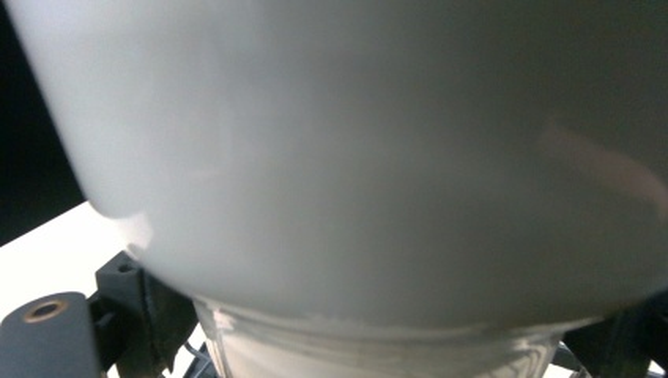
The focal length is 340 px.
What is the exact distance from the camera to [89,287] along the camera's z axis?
331 mm

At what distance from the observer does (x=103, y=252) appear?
0.371m

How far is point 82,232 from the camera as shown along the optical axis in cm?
38.9

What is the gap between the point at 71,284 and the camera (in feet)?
1.097

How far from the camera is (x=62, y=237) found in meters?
0.380

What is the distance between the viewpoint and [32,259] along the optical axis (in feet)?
1.157
